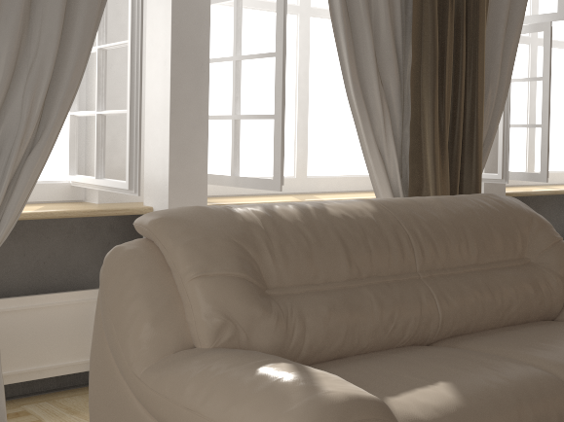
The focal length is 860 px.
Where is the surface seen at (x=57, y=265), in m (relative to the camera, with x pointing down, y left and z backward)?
(0.24, 0.97, -3.71)

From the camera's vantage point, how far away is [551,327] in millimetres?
3083

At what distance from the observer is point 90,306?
3.70 meters

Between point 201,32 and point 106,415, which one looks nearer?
point 106,415

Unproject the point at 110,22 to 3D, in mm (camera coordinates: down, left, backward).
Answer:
(-839, 764, -3767)

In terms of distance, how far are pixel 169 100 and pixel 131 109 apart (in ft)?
1.16

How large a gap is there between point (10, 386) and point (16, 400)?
7 cm

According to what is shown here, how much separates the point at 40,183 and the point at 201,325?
5.51 feet

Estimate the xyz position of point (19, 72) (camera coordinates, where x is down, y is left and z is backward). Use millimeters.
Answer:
(-463, 876, -2817)

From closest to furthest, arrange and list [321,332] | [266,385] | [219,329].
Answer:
[266,385] < [219,329] < [321,332]

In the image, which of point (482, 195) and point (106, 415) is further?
point (482, 195)

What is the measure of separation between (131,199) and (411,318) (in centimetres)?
162

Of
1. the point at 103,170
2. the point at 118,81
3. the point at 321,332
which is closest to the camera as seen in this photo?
the point at 321,332

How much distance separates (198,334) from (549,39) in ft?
11.1

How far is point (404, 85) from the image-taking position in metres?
4.03

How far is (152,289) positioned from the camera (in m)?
2.43

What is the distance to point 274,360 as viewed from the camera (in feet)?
7.11

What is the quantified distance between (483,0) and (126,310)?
8.40 ft

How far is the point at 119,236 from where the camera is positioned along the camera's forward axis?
3.89 metres

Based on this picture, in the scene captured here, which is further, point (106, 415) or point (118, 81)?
point (118, 81)

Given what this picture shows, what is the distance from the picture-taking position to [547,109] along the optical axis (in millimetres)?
4973

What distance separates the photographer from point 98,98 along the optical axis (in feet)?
11.5

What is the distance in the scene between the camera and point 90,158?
3.85 m
